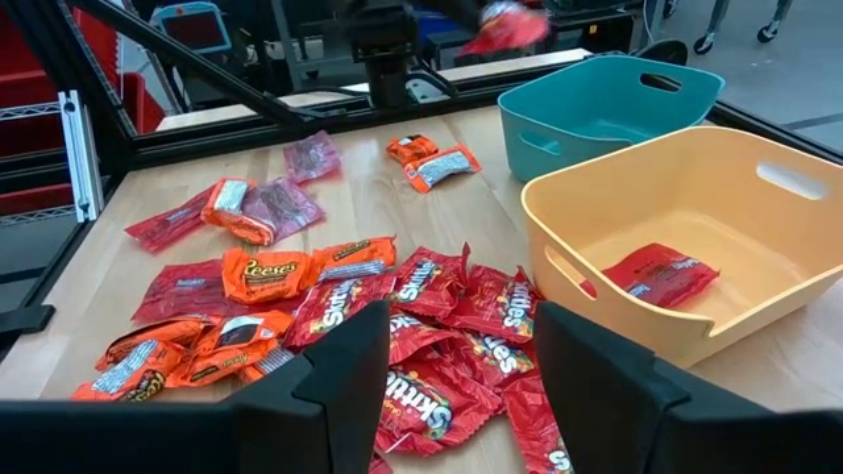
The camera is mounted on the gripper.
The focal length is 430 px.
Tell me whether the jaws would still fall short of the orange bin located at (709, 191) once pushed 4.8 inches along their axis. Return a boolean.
True
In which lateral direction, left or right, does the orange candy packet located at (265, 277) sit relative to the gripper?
Left
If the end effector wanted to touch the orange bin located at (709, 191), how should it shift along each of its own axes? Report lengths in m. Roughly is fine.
Right: 0.23 meters, down: 0.03 meters, forward: 0.25 meters
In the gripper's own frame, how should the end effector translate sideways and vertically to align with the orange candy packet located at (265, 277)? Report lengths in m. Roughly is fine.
Left: 0.14 meters, down: 0.09 meters
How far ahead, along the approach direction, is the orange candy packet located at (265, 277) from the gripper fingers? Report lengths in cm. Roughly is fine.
21 centimeters
